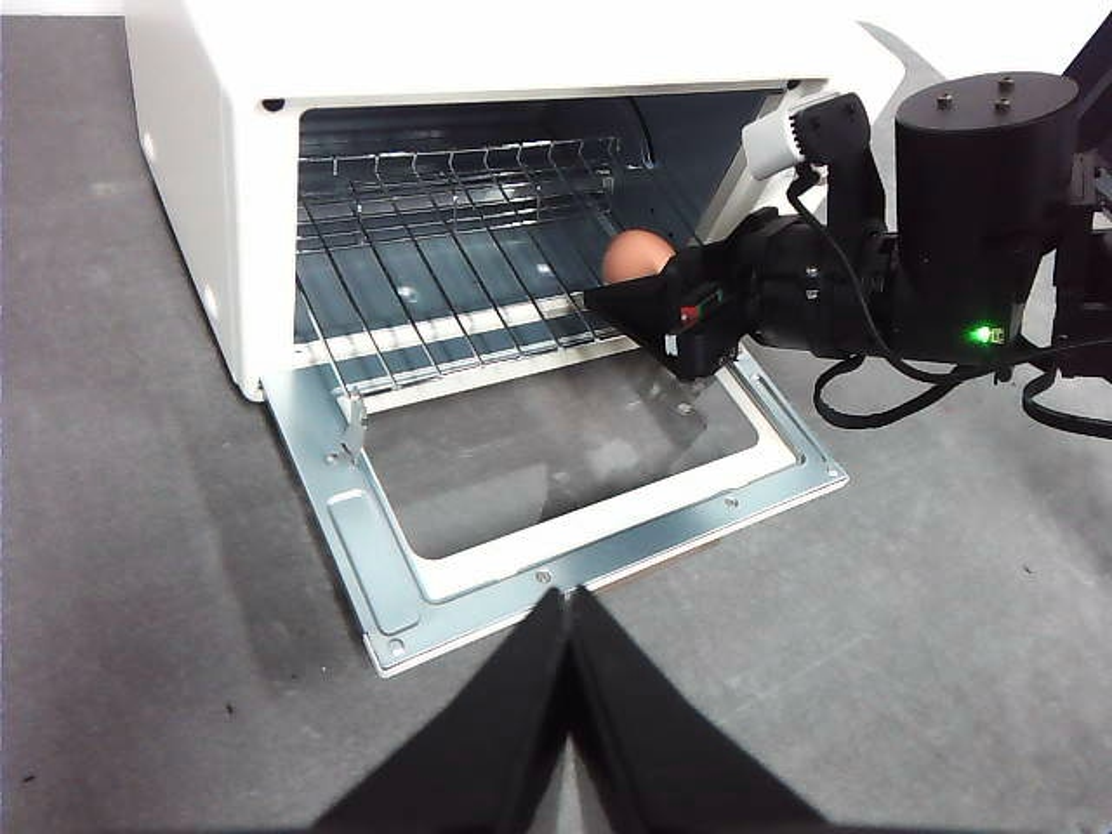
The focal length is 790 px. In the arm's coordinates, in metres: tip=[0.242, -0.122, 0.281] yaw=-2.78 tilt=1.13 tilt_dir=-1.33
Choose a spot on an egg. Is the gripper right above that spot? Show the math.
Egg: pixel (638, 252)
Where the gripper would land: below the picture
Error right in the picture ≈ 0.079 m
Error up in the picture ≈ 0.334 m
Picture right, in the arm's axes = (cos(yaw), sin(yaw)) = (cos(-2.78), sin(-2.78)) = (-0.935, -0.354)
Picture up, in the arm's axes = (-sin(yaw), cos(yaw)) = (0.354, -0.935)
Move = error right * picture right + error up * picture up = 0.079 * (-0.935, -0.354) + 0.334 * (0.354, -0.935) = (0.044, -0.340) m
Goal = tip + move = (0.242, -0.122) + (0.044, -0.340) = (0.286, -0.462) m
Distance to move = sqrt(0.044^2 + (-0.340)^2) = 0.343 m
Lined up (within 0.02 m)? 0.343 >= 0.02, so no
